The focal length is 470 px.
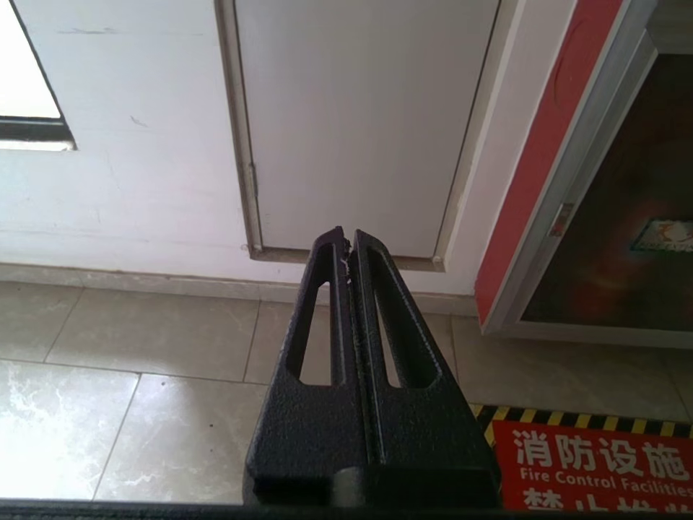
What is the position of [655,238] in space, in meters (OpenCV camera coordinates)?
(0.626, -0.043, 1.008)

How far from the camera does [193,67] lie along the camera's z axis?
3.162 feet

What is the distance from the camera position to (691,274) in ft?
3.53

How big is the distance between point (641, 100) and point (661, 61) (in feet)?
0.20

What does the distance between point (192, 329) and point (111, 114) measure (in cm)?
65.4

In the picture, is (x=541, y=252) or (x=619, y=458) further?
(x=619, y=458)

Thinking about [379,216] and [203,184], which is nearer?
[203,184]

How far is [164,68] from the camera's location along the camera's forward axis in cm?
96.7

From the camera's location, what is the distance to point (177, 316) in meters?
1.42

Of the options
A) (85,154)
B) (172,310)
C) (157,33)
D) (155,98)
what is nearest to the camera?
(157,33)

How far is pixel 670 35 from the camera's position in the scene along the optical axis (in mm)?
725

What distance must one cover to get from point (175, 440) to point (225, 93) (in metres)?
0.86

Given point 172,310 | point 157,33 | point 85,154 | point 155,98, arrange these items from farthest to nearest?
point 172,310 → point 85,154 → point 155,98 → point 157,33

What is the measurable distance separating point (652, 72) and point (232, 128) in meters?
0.79

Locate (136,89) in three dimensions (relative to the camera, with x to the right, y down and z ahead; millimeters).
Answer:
(-464, -378, 1000)

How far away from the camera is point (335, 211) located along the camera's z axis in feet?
4.16

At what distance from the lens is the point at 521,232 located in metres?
1.03

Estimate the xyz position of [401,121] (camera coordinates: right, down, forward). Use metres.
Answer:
(0.122, -0.312, 1.072)

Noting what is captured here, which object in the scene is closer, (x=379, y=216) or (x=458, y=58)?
(x=458, y=58)

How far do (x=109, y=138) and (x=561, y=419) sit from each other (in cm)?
134.9

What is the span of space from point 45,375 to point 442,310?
3.870 feet

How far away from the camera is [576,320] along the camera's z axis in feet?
3.98

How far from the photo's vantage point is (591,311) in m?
1.19
